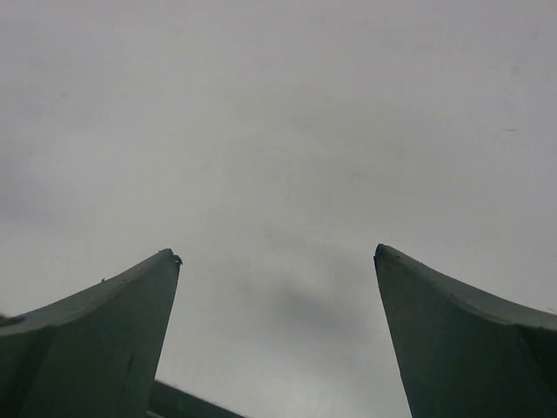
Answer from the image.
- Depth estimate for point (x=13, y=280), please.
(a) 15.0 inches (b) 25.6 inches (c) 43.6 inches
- a
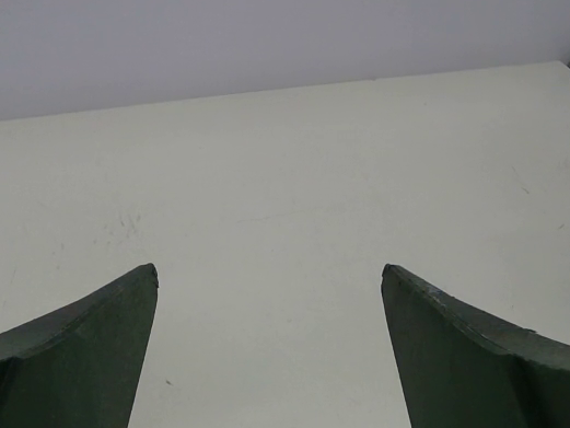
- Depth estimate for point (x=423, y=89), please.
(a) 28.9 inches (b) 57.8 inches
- a
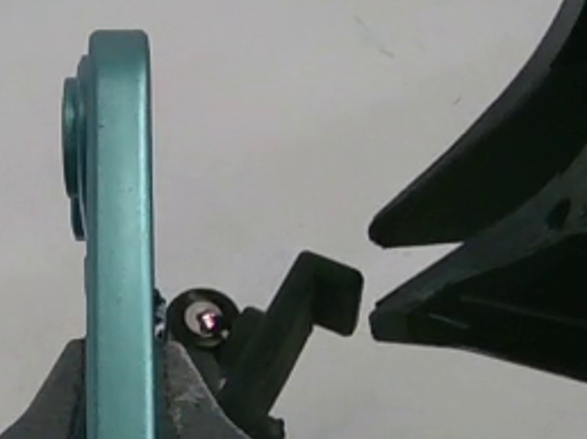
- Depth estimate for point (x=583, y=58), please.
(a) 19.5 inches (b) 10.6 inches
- b
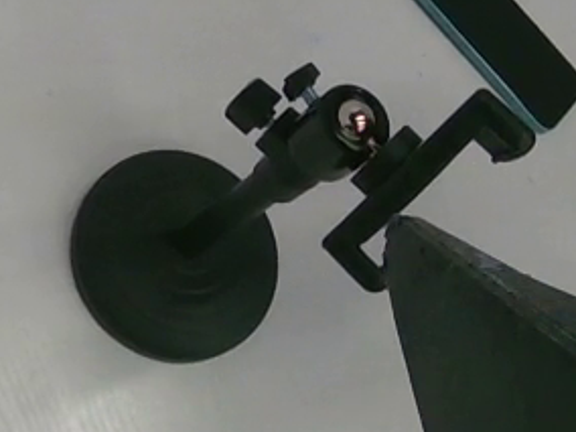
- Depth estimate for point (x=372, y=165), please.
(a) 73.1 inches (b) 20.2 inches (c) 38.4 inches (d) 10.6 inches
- d
